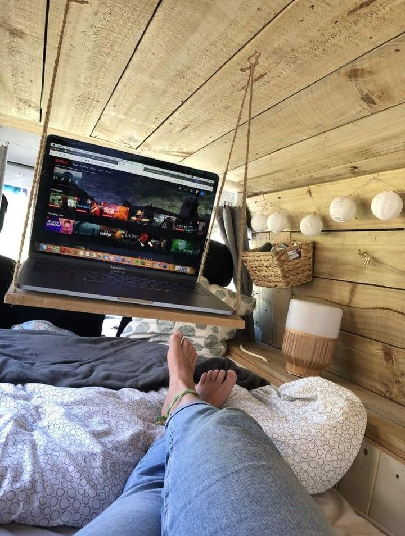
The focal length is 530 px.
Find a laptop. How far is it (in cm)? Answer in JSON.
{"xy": [120, 228], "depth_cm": 94.6}
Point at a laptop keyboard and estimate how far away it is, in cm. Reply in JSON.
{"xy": [121, 279], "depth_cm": 86.5}
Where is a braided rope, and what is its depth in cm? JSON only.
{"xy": [243, 209], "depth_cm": 81.7}
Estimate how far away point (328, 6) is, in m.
0.702
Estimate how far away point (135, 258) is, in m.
0.952
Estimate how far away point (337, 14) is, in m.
0.712
